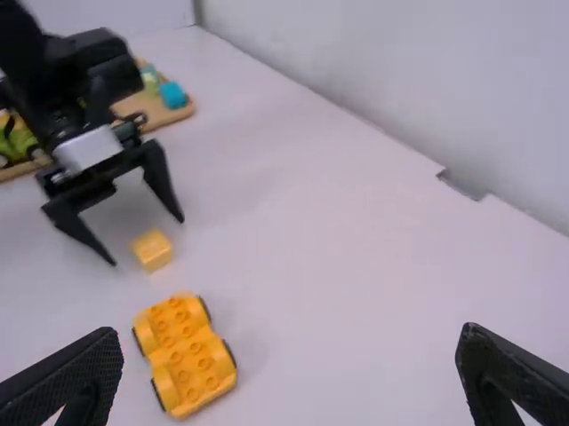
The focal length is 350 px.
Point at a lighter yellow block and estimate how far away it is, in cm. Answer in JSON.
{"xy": [151, 248], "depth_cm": 35.0}
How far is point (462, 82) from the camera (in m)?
0.446
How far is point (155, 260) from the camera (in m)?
0.348
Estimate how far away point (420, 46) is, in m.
0.470
